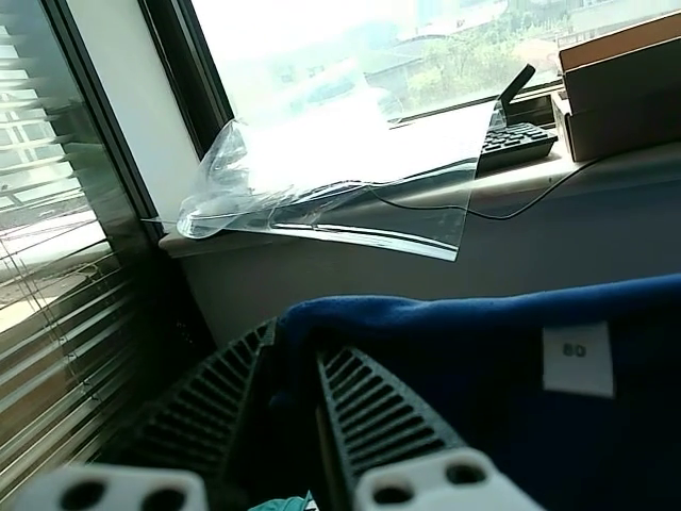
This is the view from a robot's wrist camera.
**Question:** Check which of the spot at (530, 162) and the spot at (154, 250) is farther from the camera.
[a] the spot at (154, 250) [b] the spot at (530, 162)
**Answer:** a

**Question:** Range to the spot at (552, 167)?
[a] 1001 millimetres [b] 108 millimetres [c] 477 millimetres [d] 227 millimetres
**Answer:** c

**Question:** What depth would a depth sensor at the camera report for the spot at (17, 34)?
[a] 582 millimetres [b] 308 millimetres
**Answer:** a

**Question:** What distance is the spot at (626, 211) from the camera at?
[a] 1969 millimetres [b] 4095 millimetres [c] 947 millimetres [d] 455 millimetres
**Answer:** d

